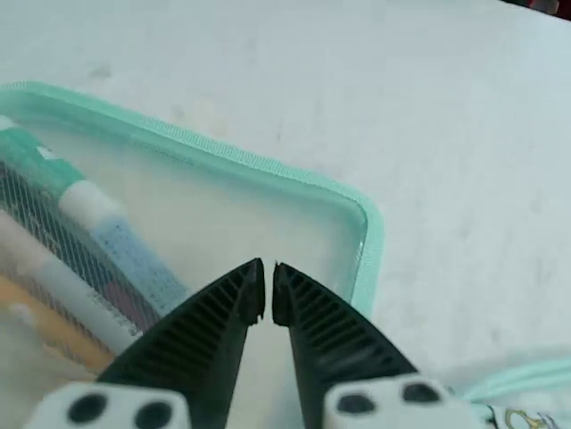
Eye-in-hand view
Report the depth value at the point at 84,157.
By my estimate, the point at 84,157 is 217 mm from the camera.
please estimate depth for the point at 322,298
The photo places the point at 322,298 at a depth of 112 mm.
How much further away from here is the point at 336,119 than the point at 115,225?
With the point at 115,225 set to zero depth, the point at 336,119 sits at 89 mm.
In this picture, how far from the camera is the point at 383,127?
The range from the camera to the point at 383,127 is 262 mm.
How far back from the lens is the point at 309,43?
The camera's distance to the point at 309,43 comes out to 299 mm.
What is the distance between the camera and the point at 271,173?
By my estimate, the point at 271,173 is 227 mm from the camera.
